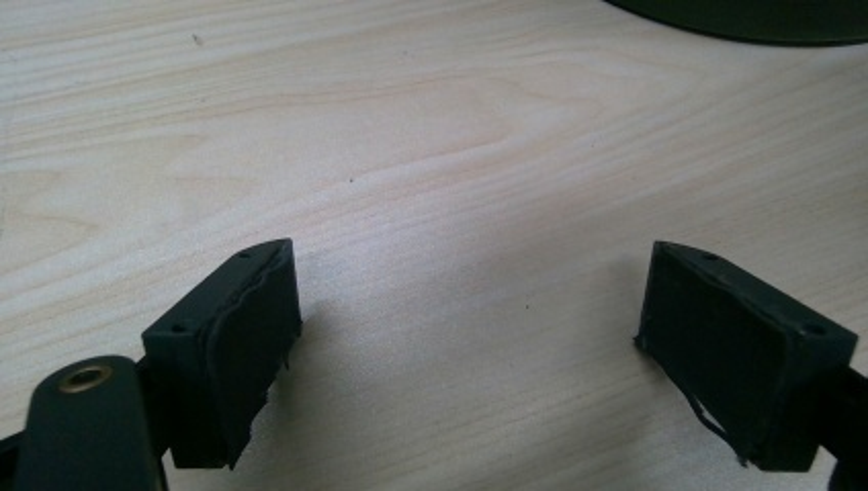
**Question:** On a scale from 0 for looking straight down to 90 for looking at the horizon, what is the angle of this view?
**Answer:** 28°.

